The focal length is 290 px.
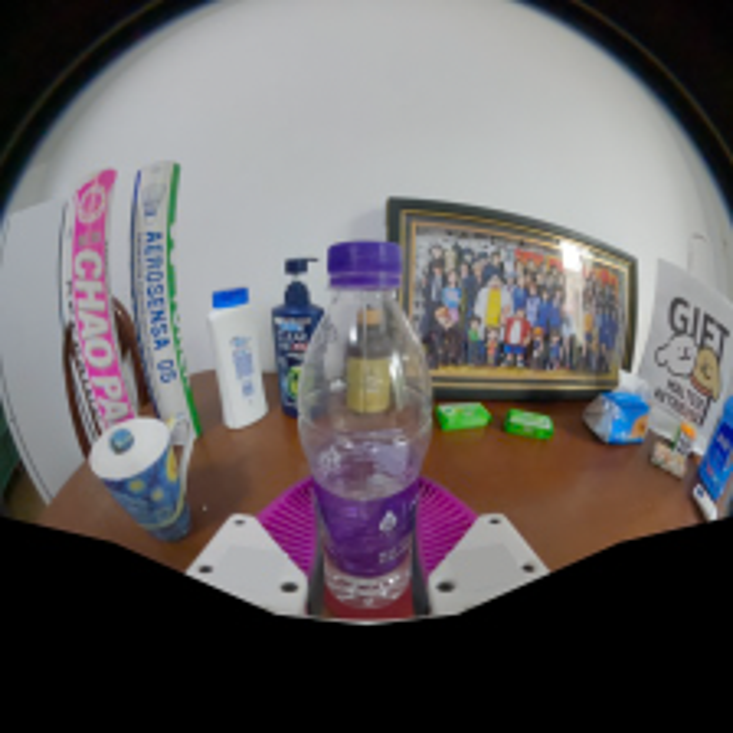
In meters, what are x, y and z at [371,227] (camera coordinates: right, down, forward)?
(0.006, -0.253, 0.484)

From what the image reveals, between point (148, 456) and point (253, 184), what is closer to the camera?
point (148, 456)

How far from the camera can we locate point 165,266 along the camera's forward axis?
0.26 m

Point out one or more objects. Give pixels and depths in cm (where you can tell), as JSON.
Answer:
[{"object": "clear water bottle", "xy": [361, 410]}, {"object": "cup", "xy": [142, 476], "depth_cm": 15.1}]

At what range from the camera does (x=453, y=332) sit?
47.2cm

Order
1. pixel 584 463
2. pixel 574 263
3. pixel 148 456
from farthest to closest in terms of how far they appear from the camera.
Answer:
pixel 574 263 → pixel 584 463 → pixel 148 456

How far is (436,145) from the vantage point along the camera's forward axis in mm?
413

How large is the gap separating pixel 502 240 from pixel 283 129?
19.22 inches

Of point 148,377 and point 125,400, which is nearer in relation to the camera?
point 125,400

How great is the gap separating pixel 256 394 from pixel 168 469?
23.3cm

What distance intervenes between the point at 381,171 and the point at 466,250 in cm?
21.7

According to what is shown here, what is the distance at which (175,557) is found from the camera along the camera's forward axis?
0.17 metres

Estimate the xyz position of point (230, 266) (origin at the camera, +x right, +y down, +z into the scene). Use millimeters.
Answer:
(-284, -202, 517)

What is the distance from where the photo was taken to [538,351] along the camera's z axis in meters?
0.47

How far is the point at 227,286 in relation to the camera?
0.53 m

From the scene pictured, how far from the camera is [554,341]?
18.33 inches

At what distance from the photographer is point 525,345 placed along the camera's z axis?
46.9cm

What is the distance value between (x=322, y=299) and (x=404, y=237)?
7.72 inches
